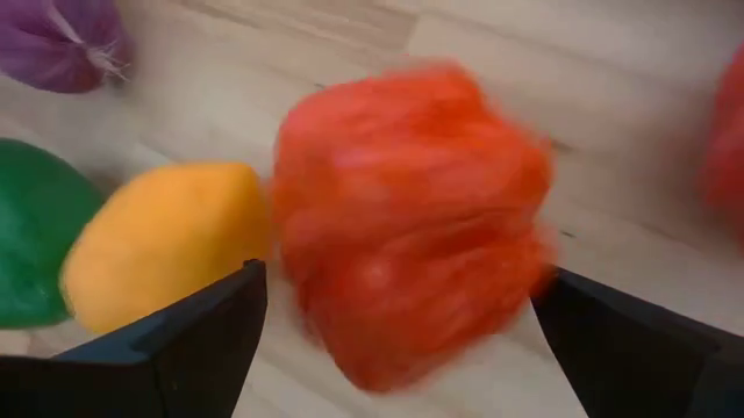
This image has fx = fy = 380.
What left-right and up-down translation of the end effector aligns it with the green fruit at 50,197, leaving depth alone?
left by 131 millimetres, up by 11 millimetres

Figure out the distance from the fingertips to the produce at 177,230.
70 millimetres

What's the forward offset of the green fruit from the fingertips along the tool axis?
38 millimetres

